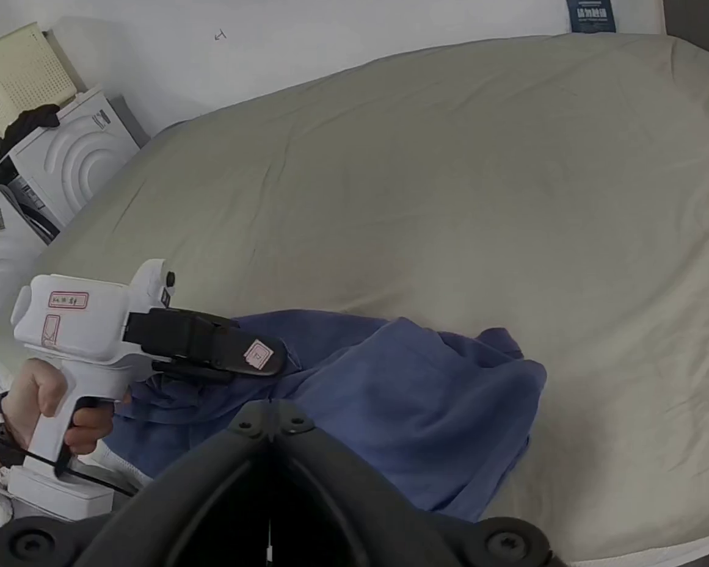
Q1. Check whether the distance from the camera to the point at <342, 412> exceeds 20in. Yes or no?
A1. No.

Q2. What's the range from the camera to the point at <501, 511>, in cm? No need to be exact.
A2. 20cm.

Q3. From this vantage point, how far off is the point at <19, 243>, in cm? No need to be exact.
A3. 76cm.

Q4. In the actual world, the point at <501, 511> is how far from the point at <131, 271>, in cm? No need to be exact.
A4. 61cm.

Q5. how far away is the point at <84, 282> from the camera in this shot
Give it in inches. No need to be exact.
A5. 8in.

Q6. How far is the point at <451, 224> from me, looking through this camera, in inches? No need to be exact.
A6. 15in.

